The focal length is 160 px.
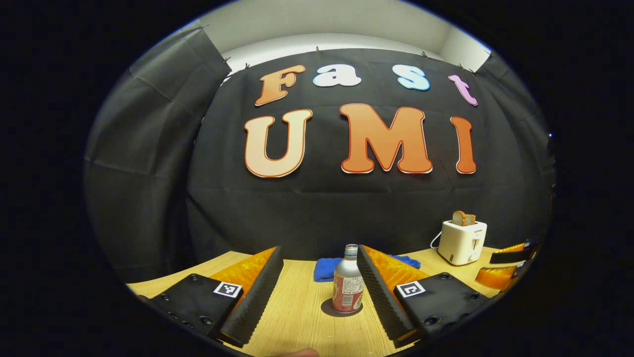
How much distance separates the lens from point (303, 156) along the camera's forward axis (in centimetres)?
54.2

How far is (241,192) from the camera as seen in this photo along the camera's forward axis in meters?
0.558

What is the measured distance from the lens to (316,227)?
52.4 cm

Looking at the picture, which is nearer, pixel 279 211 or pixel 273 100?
pixel 279 211

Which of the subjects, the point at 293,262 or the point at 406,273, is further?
the point at 293,262

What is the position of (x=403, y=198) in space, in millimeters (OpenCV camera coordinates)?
(311, 73, 502)

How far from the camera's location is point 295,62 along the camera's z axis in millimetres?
719

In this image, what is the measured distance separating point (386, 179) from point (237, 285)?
530 millimetres

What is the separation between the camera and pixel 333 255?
522 mm

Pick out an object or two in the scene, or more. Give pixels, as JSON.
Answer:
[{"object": "water bottle", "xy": [347, 280]}, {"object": "dark round coaster", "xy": [342, 314]}, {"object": "pale wood-grain table", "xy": [302, 318]}]

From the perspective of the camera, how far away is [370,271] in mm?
95

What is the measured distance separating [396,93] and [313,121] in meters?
0.410

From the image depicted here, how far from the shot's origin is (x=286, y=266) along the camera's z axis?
1.554 feet

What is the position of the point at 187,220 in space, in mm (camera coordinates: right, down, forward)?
(-629, 219, 556)

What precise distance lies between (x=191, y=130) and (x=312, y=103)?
0.649 meters

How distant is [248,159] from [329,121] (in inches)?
14.02

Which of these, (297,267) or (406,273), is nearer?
(406,273)

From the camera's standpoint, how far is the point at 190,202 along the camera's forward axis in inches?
22.58
